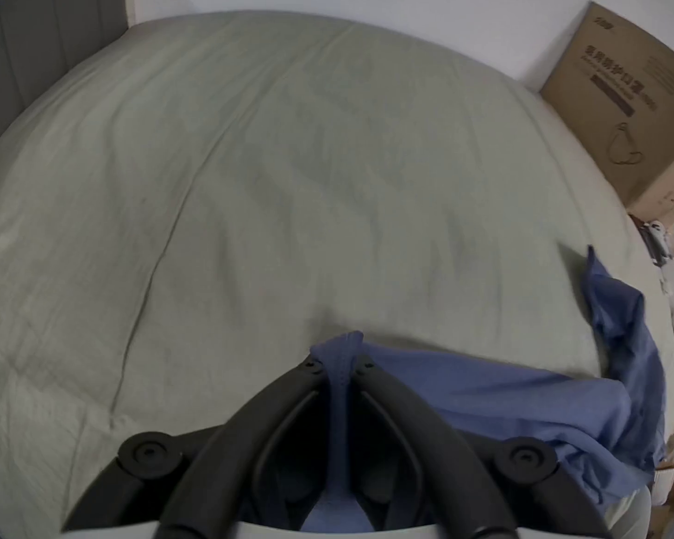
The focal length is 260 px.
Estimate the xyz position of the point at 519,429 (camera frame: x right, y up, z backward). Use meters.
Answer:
(0.151, -0.141, -0.162)

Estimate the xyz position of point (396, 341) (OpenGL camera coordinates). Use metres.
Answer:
(0.038, -0.047, -0.164)

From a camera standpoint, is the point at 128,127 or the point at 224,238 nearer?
the point at 224,238

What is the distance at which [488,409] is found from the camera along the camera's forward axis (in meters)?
0.166

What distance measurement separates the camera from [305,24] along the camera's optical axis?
0.425 metres

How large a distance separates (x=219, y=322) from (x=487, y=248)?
22.3cm

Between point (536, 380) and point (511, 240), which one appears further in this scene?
point (511, 240)

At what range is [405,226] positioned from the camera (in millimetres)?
206

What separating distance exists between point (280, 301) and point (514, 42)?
1.061 meters

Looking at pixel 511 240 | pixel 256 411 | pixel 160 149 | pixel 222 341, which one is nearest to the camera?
pixel 256 411

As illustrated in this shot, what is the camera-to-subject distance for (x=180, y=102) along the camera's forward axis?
228 mm

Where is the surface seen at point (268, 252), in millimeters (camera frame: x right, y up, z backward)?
(-46, 11, -174)

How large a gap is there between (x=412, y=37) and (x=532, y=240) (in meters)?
0.698

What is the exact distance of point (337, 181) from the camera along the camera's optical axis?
8.38 inches

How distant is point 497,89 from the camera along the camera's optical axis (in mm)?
467

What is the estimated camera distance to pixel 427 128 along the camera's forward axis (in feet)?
0.925

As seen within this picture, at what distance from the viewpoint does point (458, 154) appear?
271 millimetres

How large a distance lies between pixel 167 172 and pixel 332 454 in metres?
0.230

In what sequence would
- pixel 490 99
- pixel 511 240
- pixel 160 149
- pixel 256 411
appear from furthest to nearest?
pixel 490 99
pixel 511 240
pixel 160 149
pixel 256 411

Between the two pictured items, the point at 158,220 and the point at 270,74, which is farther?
the point at 270,74

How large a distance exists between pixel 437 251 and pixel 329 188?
102 millimetres

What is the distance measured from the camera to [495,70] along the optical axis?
0.597 meters

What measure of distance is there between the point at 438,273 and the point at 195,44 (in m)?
0.546
